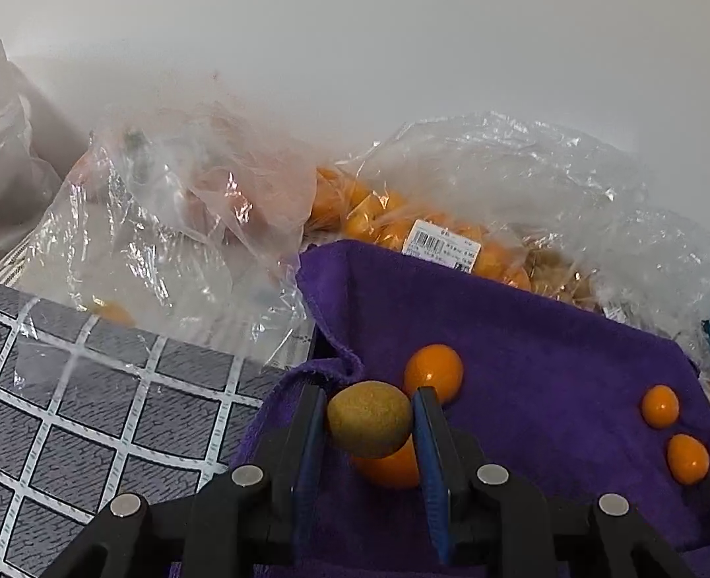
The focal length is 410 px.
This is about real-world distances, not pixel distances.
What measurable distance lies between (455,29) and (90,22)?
0.388 meters

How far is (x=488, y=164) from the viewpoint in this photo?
1.096 feet

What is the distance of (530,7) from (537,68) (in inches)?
2.48

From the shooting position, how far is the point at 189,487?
0.147 metres

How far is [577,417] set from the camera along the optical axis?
235mm

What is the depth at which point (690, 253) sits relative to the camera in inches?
12.77

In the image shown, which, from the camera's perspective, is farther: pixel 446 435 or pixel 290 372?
pixel 290 372

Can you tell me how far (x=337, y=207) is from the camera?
329mm

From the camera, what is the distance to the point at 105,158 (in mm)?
219

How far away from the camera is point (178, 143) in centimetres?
24.0

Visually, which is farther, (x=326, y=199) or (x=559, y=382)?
(x=326, y=199)

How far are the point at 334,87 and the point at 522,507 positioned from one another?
1.218 feet

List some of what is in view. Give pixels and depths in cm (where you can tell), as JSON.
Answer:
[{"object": "checked cloth", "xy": [12, 431]}, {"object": "purple towel", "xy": [540, 352], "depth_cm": 27.7}, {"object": "yellow-green round fruit", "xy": [368, 419], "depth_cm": 10.6}]

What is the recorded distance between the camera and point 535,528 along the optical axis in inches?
2.31

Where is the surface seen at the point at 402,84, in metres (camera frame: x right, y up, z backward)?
(0.043, 0.192, -0.345)

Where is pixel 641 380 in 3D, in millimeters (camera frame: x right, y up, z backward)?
(243, -77, -277)

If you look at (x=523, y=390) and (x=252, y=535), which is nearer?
(x=252, y=535)

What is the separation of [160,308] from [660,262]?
0.455 meters
